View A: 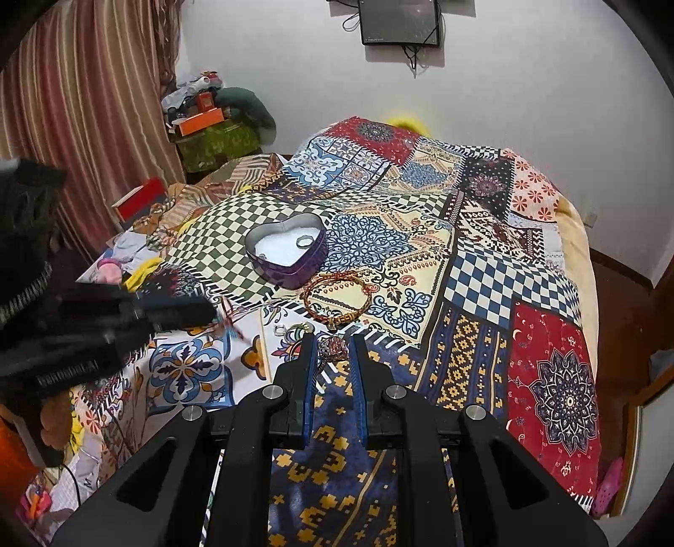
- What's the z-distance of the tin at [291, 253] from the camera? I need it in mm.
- 299 millimeters
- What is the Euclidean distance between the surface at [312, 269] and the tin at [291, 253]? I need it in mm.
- 32 millimeters
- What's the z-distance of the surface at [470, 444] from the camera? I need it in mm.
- 53 millimeters
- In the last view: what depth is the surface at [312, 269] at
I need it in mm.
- 294 millimeters
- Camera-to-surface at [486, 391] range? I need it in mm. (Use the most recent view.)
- 171 millimeters
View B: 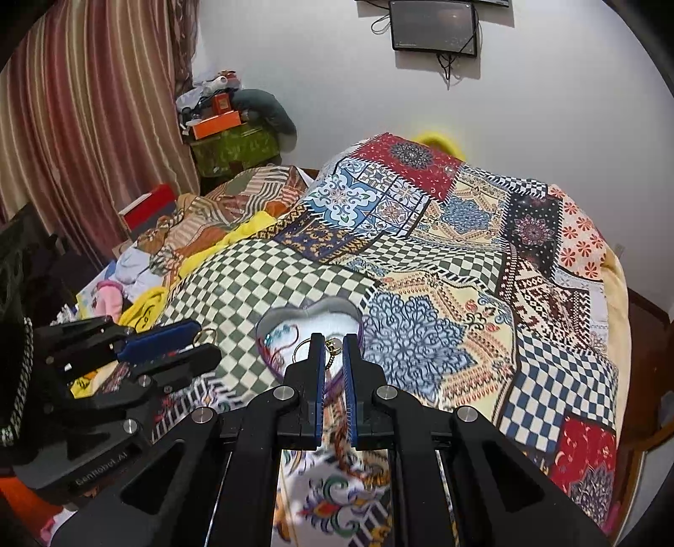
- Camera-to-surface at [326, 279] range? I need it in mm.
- 301 millimeters
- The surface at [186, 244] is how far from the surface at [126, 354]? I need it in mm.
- 712 millimeters
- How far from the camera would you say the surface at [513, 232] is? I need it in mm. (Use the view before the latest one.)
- 440 millimeters
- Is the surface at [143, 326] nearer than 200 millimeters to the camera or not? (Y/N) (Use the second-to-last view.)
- Y
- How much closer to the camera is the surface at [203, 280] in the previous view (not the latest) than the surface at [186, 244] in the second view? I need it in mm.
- 427 millimeters
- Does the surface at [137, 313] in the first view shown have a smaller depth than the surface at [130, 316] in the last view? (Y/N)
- Y
